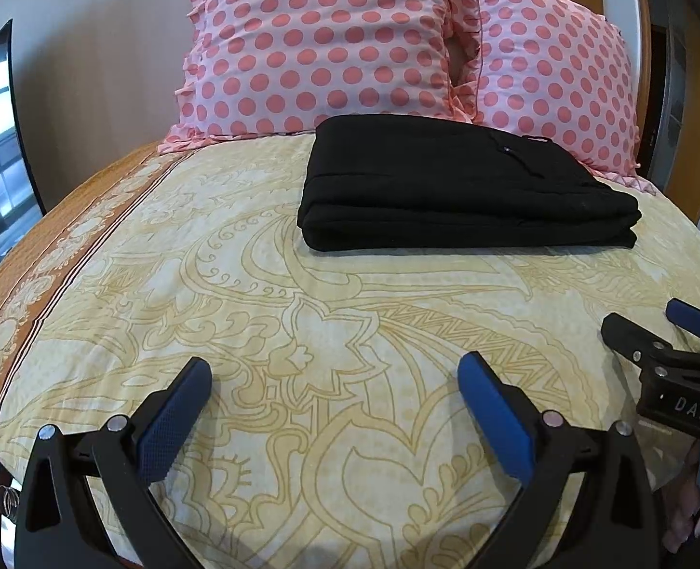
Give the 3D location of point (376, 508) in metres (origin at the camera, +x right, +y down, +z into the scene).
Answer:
(0.010, 0.074, 0.077)

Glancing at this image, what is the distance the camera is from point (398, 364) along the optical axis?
120mm

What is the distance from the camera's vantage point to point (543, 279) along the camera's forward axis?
159mm

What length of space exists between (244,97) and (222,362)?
39.7cm

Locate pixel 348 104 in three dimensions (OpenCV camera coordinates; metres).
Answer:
(0.001, -0.252, 0.362)

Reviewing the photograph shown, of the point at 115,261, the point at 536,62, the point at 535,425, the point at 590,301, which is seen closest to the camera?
the point at 535,425

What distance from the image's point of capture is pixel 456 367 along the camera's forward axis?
11.8 cm

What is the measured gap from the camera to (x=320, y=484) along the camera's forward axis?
0.273 ft

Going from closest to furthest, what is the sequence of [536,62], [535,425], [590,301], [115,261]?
[535,425] → [590,301] → [115,261] → [536,62]

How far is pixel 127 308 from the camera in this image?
0.14 m

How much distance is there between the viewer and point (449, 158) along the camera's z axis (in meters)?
0.24

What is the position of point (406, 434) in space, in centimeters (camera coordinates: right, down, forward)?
(2.1, 5.5, 9.7)

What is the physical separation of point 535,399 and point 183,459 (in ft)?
0.47

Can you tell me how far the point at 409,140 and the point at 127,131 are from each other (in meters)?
0.63

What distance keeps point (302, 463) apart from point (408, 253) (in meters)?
0.13

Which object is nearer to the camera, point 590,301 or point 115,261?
point 590,301

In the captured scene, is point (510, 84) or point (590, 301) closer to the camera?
point (590, 301)

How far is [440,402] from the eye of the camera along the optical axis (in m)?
0.11

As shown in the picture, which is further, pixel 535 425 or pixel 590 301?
pixel 590 301

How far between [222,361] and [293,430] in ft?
0.15

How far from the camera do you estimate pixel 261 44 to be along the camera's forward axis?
1.028 ft

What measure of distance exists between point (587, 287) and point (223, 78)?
19.67 inches

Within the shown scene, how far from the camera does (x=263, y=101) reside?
35.7cm
